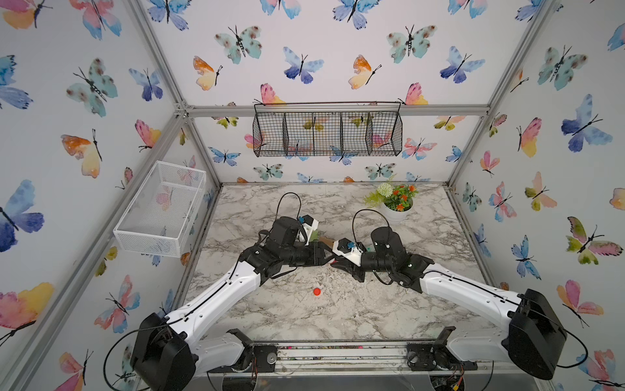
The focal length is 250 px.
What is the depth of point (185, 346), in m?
0.391
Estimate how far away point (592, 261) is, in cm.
60.2
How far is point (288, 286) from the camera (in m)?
0.905
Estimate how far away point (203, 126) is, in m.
1.028
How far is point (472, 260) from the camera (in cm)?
97.3
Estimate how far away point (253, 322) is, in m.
0.827
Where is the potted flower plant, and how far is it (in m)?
(395, 201), 0.995 m
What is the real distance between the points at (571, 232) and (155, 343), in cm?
100.6
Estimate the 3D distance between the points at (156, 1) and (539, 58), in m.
1.153
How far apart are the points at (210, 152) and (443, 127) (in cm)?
103.3
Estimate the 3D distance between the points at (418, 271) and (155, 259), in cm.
83.8
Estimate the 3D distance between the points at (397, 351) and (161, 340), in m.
0.656
